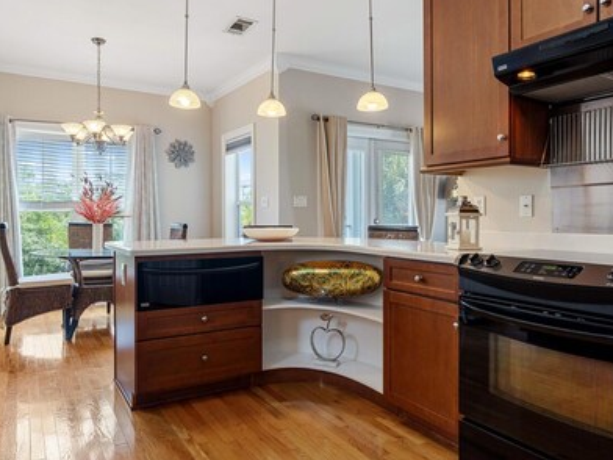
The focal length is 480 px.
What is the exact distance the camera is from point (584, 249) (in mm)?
2375

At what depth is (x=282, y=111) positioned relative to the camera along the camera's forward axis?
3.43 meters

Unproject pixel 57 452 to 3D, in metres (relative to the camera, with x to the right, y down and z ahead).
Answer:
(-1.18, 1.04, 2.33)

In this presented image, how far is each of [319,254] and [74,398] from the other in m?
1.75

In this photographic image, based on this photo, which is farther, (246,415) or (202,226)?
(202,226)

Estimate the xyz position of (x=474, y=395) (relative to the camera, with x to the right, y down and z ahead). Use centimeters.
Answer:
(72, 70, 214)

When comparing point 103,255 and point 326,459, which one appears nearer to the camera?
point 326,459

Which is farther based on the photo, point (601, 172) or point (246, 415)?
point (246, 415)

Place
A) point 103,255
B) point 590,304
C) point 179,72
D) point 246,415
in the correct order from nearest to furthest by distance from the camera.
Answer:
point 590,304, point 246,415, point 103,255, point 179,72

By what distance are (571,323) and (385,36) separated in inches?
141

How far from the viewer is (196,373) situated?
9.49 feet

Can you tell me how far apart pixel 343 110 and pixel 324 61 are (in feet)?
1.98

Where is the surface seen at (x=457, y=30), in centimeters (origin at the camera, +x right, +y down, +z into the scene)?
(82, -108, 256)

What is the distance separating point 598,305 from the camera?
1.66 meters

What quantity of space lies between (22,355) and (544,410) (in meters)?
3.70

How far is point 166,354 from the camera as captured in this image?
9.18ft

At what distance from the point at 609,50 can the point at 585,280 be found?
90 cm

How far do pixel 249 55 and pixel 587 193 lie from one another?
3774 mm

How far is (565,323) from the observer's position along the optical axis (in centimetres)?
176

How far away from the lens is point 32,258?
18.8 feet

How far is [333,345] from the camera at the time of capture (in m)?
3.25

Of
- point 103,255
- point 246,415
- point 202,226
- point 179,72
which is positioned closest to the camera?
point 246,415

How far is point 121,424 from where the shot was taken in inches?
103
